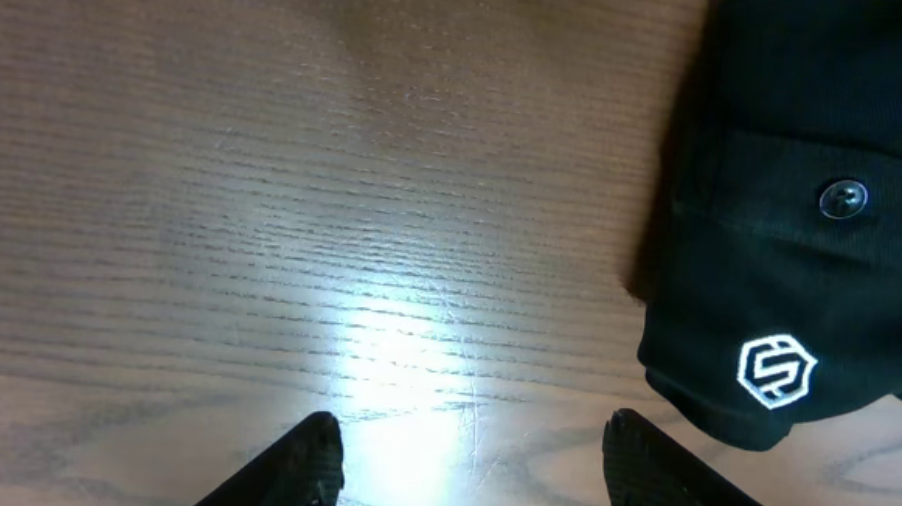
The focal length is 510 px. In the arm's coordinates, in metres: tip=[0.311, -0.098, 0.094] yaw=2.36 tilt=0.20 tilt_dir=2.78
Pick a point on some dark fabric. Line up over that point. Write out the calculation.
Dark fabric: at (837, 86)
Where the gripper would land: (421, 248)
Gap right in the image ~ 0.111 m
Gap up in the image ~ 0.062 m
Image right, in the arm's axes = (cos(yaw), sin(yaw)) = (cos(2.36), sin(2.36)) = (-0.710, 0.704)
Image up, in the arm's axes = (-sin(yaw), cos(yaw)) = (-0.704, -0.710)
Move = gap right * image right + gap up * image up = 0.111 * (-0.710, 0.704) + 0.062 * (-0.704, -0.710) = (-0.122, 0.034) m
Goal = tip + move = (0.311, -0.098) + (-0.122, 0.034) = (0.189, -0.064) m
Length of the move = sqrt((-0.122)**2 + 0.034**2) = 0.127 m
Lined up before moving (within 0.02 m)? 0.127 >= 0.02, so no
